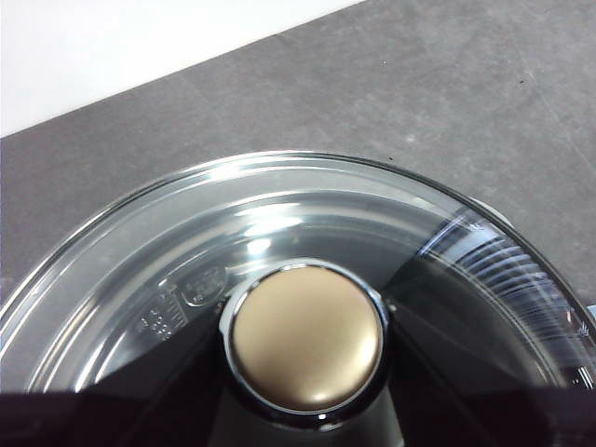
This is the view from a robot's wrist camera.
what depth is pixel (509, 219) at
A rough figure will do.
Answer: Around 40 cm.
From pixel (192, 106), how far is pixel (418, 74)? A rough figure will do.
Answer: Around 29 cm.
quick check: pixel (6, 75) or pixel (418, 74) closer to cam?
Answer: Pixel (6, 75).
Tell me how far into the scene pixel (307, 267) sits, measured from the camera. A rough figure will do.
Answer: Around 11 cm.
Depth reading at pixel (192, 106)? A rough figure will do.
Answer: Around 52 cm.
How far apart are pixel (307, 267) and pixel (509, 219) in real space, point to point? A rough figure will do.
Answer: Around 35 cm.
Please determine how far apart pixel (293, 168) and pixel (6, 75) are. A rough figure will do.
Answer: Around 45 cm.
